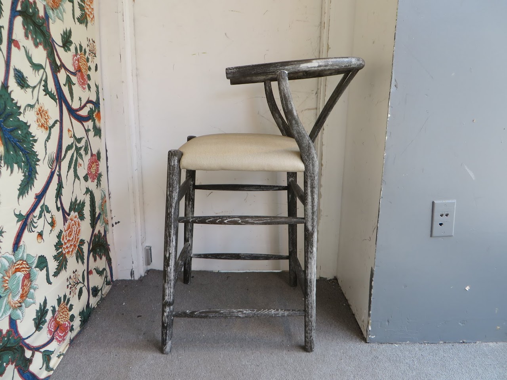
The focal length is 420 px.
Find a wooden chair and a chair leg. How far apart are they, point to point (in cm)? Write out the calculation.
Wooden chair: pixel (253, 158), depth ≈ 126.9 cm
Chair leg: pixel (171, 247), depth ≈ 133.5 cm
Difference across the image ≈ 37.9 cm
Depth difference = 133.5 − 126.9 = 6.6 cm
Straight-line distance = √(difference across the image² + depth difference²) = √(37.9² + 6.6²) = 38.5 cm
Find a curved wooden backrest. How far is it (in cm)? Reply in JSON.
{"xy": [293, 70], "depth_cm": 121.0}
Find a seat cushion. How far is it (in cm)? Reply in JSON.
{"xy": [241, 153], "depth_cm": 127.6}
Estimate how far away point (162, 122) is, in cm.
179.0
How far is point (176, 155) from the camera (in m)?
1.28
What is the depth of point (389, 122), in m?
1.32
